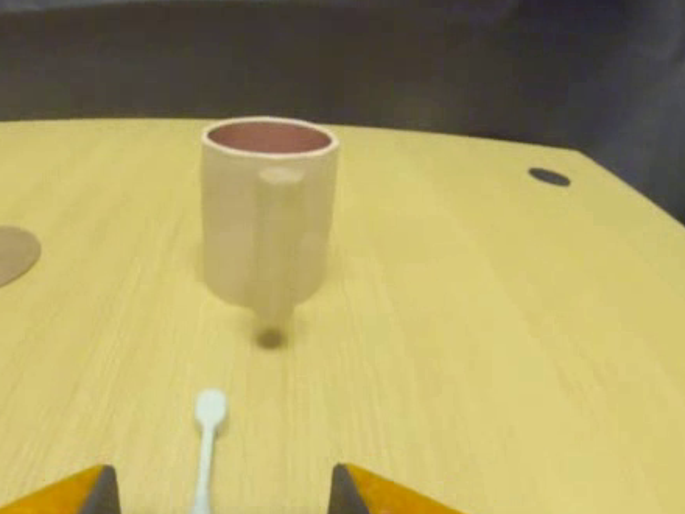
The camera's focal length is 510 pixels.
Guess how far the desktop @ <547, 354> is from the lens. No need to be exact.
The distance from the camera to the desktop @ <547, 354> is 28 cm.

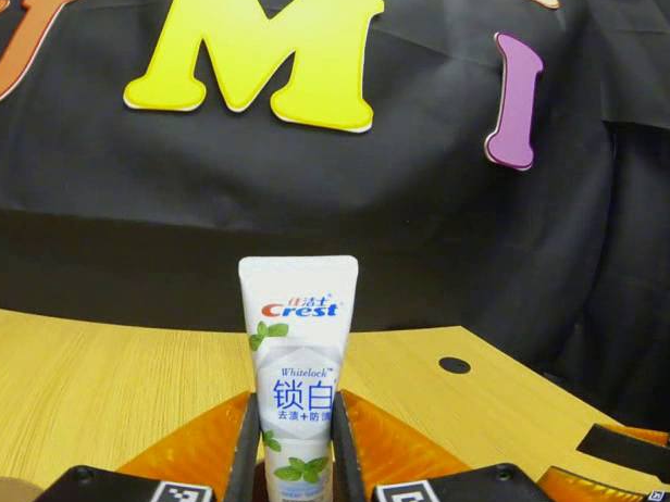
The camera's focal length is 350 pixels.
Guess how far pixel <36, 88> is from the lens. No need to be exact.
The distance from the camera to pixel <36, 88> is 28 cm.

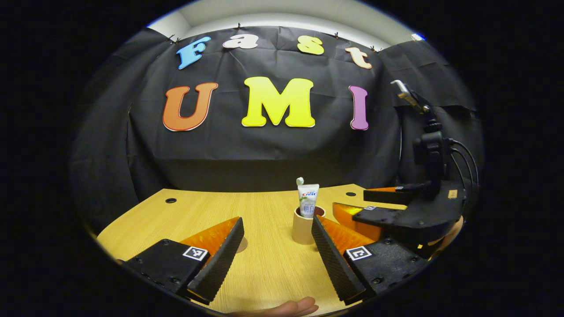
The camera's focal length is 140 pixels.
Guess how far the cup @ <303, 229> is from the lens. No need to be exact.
The distance from the camera to the cup @ <303, 229> is 27 cm.

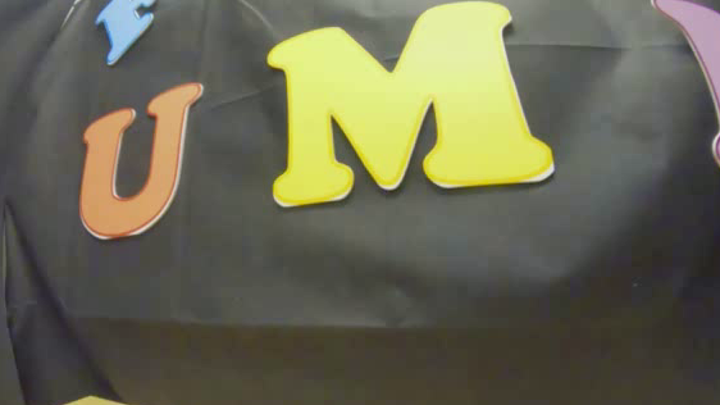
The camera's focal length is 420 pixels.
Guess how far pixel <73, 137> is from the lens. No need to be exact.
The distance from the camera to pixel <73, 137> is 76 cm.

